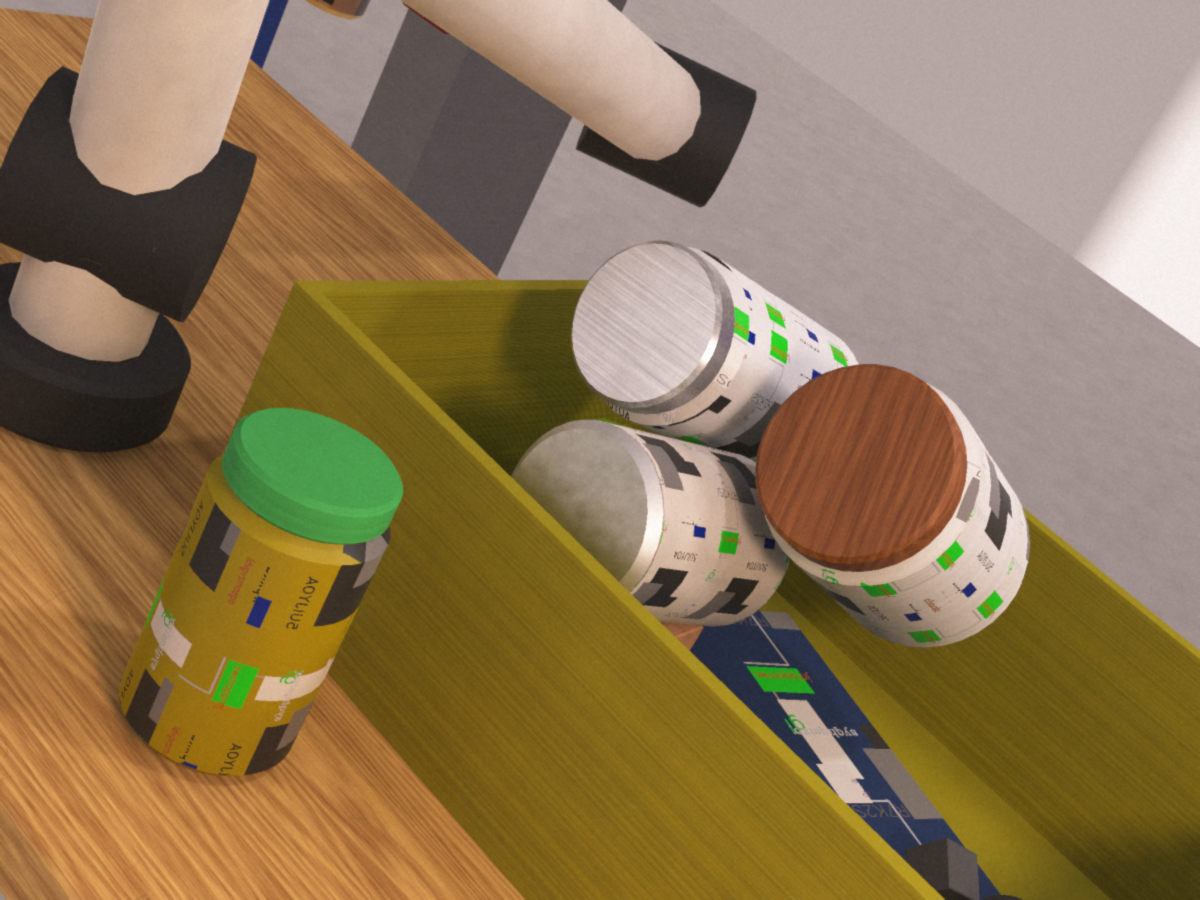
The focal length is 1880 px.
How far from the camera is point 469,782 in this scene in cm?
69.3

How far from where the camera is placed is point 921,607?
29.18 inches

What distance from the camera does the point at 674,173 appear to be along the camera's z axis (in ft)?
3.680

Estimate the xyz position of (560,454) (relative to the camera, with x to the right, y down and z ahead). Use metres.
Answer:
(-0.015, 0.002, 0.715)

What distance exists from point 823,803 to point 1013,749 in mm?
310

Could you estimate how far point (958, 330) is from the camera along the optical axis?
4.337 m

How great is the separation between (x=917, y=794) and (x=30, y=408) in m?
0.415

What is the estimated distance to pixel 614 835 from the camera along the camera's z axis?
64.9 cm

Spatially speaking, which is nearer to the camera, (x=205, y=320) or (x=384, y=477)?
(x=384, y=477)

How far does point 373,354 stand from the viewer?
2.338ft

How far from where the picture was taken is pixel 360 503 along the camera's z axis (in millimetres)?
616

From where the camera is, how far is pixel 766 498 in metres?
0.719

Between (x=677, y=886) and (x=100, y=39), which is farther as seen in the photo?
(x=100, y=39)

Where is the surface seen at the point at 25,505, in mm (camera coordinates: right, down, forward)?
(-228, 22, 745)

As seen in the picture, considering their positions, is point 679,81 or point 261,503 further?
point 679,81

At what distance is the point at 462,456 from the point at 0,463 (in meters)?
0.208

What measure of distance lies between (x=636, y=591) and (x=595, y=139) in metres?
0.482
